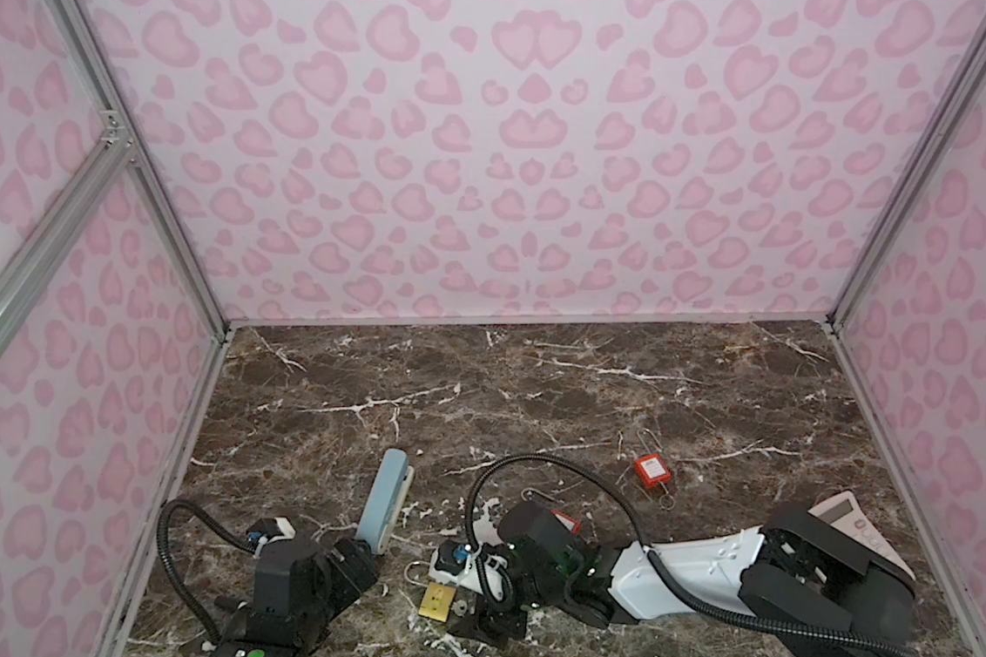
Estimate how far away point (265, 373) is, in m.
1.161
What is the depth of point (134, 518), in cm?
101.1
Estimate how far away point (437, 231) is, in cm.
111.6
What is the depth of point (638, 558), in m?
0.646
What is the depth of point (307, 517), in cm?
97.5
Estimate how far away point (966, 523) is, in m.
0.965
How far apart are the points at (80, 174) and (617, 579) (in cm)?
84.6
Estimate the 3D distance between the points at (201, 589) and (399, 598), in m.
0.278
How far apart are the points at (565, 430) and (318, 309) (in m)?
0.536
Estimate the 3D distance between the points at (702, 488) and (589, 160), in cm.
53.9
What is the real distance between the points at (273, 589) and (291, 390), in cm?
54.2
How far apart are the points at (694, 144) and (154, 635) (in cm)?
104.4
